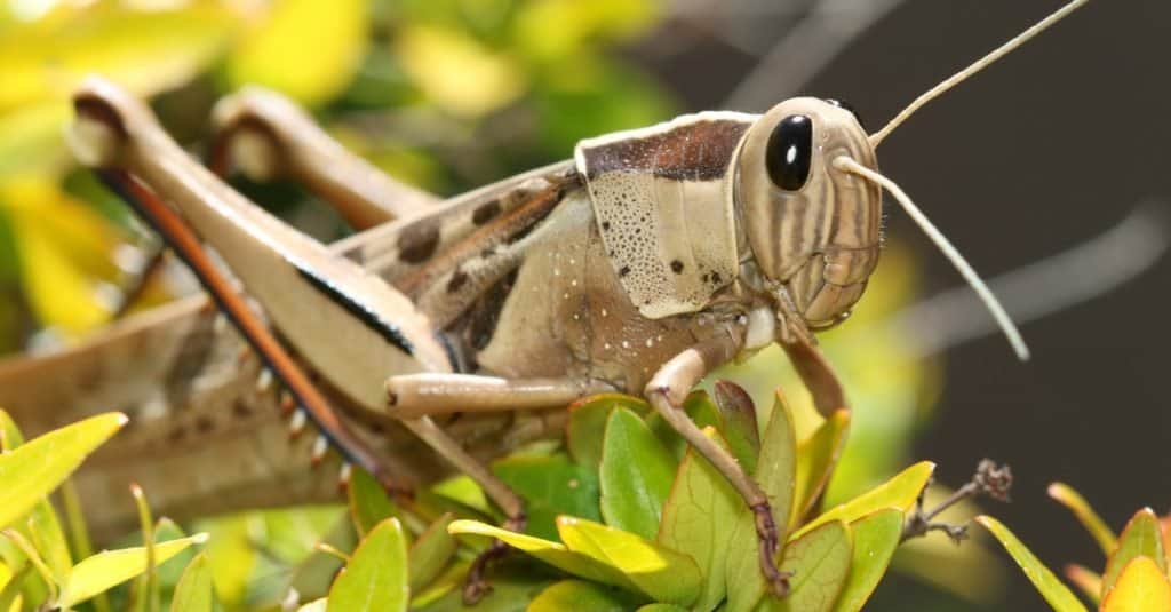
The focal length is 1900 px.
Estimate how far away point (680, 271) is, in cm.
15.1
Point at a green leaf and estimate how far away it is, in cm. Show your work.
Pixel: (548, 554)
Endpoints: (454, 521), (637, 586)
Apparent size = sqrt((637 - 454)^2 + (586 - 521)^2) = 194 px
Physical size: about 1.2 cm
Depth = focal length * physical size / apparent size = 1900 * 1.2 / 194 = 11.8 cm
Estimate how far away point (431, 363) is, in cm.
16.2
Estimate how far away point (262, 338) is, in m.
0.171
